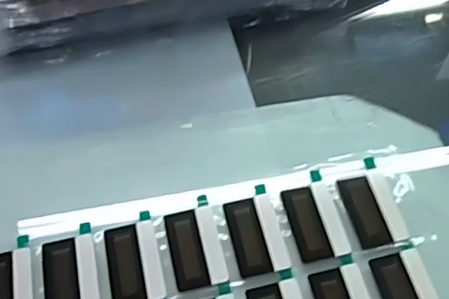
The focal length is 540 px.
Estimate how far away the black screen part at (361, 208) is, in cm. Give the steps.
Opposite edges: (350, 178), (380, 247)
Physical size ≈ 5.1 cm
Size in pixels = √((380 − 350)² + (247 − 178)²) = 75 px
Distance from the camera = focal length × physical size / size in pixels = 540 × 5.1 / 75 = 36.7 cm
